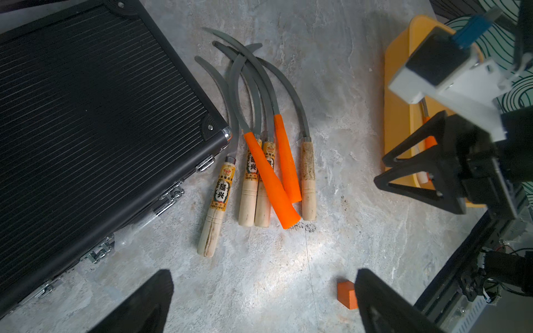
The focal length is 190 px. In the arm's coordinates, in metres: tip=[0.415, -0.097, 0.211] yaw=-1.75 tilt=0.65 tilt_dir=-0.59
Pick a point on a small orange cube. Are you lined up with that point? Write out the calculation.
Small orange cube: pixel (346, 293)
Spot straight below the gripper: (225, 221)
Error right in the picture ~ 0.204 m
Error up in the picture ~ -0.122 m
Picture right, in the arm's axes = (cos(yaw), sin(yaw)) = (cos(-1.75), sin(-1.75)) = (-0.178, -0.984)
Picture up, in the arm's axes = (-sin(yaw), cos(yaw)) = (0.984, -0.178)
Move = error right * picture right + error up * picture up = 0.204 * (-0.178, -0.984) + (-0.122) * (0.984, -0.178) = (-0.156, -0.179) m
New position = tip + move = (0.415, -0.097) + (-0.156, -0.179) = (0.259, -0.276) m
Distance to move = sqrt((-0.156)**2 + (-0.179)**2) = 0.237 m
Lined up (within 0.02 m)? 0.237 >= 0.02, so no
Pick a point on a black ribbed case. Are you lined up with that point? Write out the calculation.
Black ribbed case: pixel (86, 115)
Spot straight below the gripper: (225, 221)
Error right in the picture ~ -0.151 m
Error up in the picture ~ 0.117 m
Picture right, in the arm's axes = (cos(yaw), sin(yaw)) = (cos(-1.75), sin(-1.75)) = (-0.178, -0.984)
Picture up, in the arm's axes = (-sin(yaw), cos(yaw)) = (0.984, -0.178)
Move = error right * picture right + error up * picture up = -0.151 * (-0.178, -0.984) + 0.117 * (0.984, -0.178) = (0.142, 0.128) m
New position = tip + move = (0.415, -0.097) + (0.142, 0.128) = (0.557, 0.031) m
Distance to move = sqrt(0.142**2 + 0.128**2) = 0.191 m
Lined up (within 0.02 m)? 0.191 >= 0.02, so no
